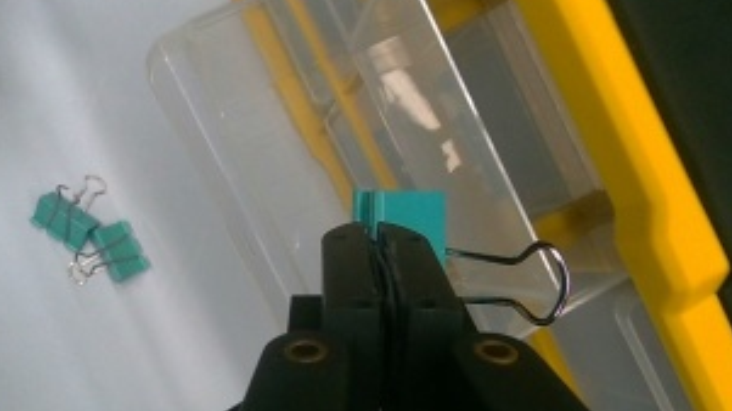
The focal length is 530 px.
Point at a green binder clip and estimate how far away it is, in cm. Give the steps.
Pixel: (117, 259)
Endpoints: (69, 275), (136, 241)
Apparent size = sqrt((136 - 69)^2 + (275 - 241)^2) = 75 px
Actual size: about 5.8 cm
Depth = focal length * actual size / apparent size = 530 * 5.8 / 75 = 41.0 cm
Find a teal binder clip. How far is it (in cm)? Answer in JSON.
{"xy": [412, 210], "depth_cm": 14.3}
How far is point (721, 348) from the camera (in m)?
0.146
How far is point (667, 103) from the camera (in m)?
0.135
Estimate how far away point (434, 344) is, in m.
0.082
